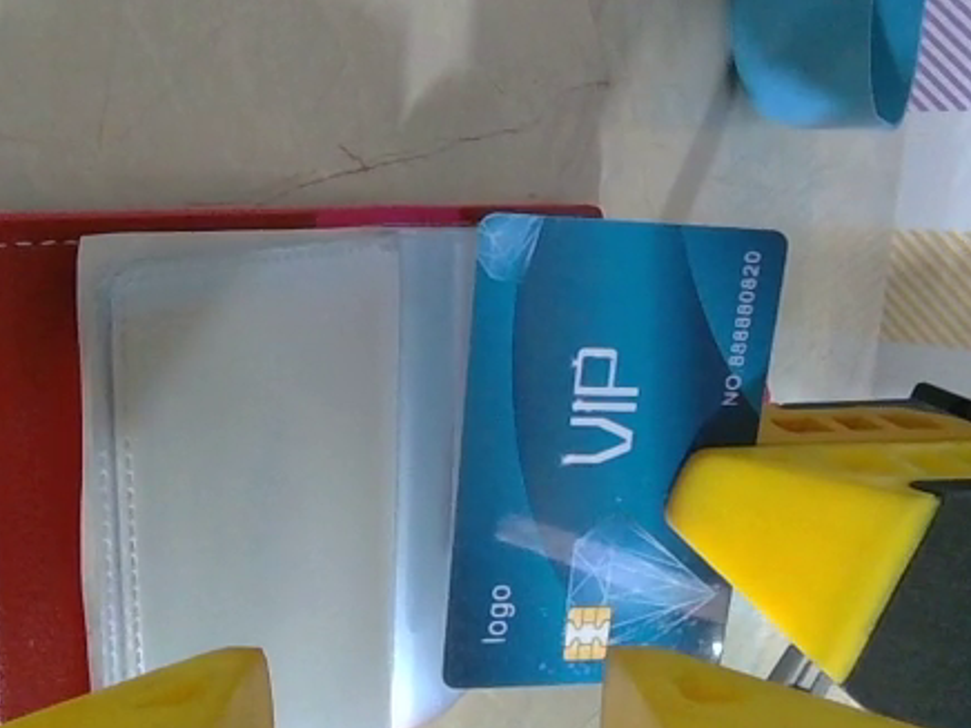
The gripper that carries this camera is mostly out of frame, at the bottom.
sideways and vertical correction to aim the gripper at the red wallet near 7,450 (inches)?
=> 1.9 inches left, 0.8 inches up
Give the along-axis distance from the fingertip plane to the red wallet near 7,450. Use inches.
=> 0.6 inches
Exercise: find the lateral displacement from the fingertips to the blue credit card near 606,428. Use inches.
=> 1.2 inches right
